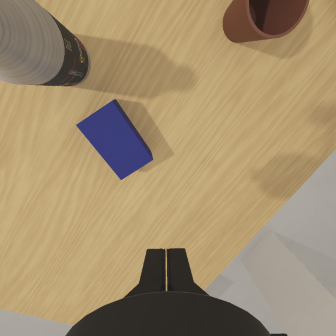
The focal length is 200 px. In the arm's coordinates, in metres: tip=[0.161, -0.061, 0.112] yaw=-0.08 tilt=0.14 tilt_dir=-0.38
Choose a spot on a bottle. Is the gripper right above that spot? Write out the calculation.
Bottle: at (39, 47)
Where the gripper would land: (146, 154)
Error right in the image ≈ -0.071 m
Error up in the image ≈ 0.118 m
Image right, in the arm's axes = (cos(yaw), sin(yaw)) = (cos(-0.08), sin(-0.08)) = (0.997, -0.080)
Image up, in the arm's axes = (-sin(yaw), cos(yaw)) = (0.080, 0.997)
Move = error right × image right + error up × image up = -0.071 × (0.997, -0.080) + 0.118 × (0.080, 0.997) = (-0.061, 0.123) m
Target = tip + move = (0.161, -0.061) + (-0.061, 0.123) = (0.100, 0.062) m
Length of the move = √((-0.061)² + 0.123²) = 0.137 m
Lined up (within 0.02 m)? 0.137 ≥ 0.02, so no
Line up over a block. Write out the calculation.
Block: at (116, 139)
Where the gripper would land: (146, 154)
Error right in the image ≈ -0.038 m
Error up in the image ≈ 0.035 m
Image right, in the arm's axes = (cos(yaw), sin(yaw)) = (cos(-0.08), sin(-0.08)) = (0.997, -0.080)
Image up, in the arm's axes = (-sin(yaw), cos(yaw)) = (0.080, 0.997)
Move = error right × image right + error up × image up = -0.038 × (0.997, -0.080) + 0.035 × (0.080, 0.997) = (-0.035, 0.038) m
Target = tip + move = (0.161, -0.061) + (-0.035, 0.038) = (0.126, -0.023) m
Length of the move = √((-0.035)² + 0.038²) = 0.052 m
Lined up before moving (within 0.02 m)? 0.052 ≥ 0.02, so no
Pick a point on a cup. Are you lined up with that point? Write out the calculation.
Cup: at (263, 17)
Where the gripper would land: (146, 154)
Error right in the image ≈ 0.150 m
Error up in the image ≈ 0.173 m
Image right, in the arm's axes = (cos(yaw), sin(yaw)) = (cos(-0.08), sin(-0.08)) = (0.997, -0.080)
Image up, in the arm's axes = (-sin(yaw), cos(yaw)) = (0.080, 0.997)
Move = error right × image right + error up × image up = 0.150 × (0.997, -0.080) + 0.173 × (0.080, 0.997) = (0.163, 0.160) m
Target = tip + move = (0.161, -0.061) + (0.163, 0.160) = (0.324, 0.099) m
Length of the move = √(0.163² + 0.160²) = 0.228 m
Lined up (within 0.02 m)? 0.228 ≥ 0.02, so no
